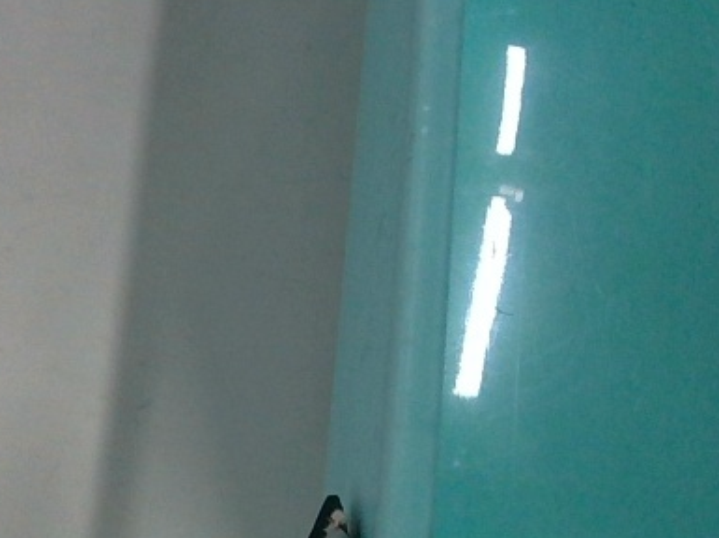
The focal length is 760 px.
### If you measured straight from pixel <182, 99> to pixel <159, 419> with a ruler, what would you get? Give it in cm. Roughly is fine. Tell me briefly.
The distance from pixel <182, 99> to pixel <159, 419> is 8cm.

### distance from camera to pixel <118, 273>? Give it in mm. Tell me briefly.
In this image, the depth of pixel <118, 273> is roughly 173mm.

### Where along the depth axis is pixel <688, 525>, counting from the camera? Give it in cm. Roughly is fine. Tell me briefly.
In this image, the depth of pixel <688, 525> is roughly 16cm.

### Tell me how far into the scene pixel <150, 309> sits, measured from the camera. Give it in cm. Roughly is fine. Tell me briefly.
The distance between the lens and pixel <150, 309> is 17cm.

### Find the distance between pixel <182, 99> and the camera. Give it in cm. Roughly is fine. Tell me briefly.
Pixel <182, 99> has a depth from the camera of 19cm.

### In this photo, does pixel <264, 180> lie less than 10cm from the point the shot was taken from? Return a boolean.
false

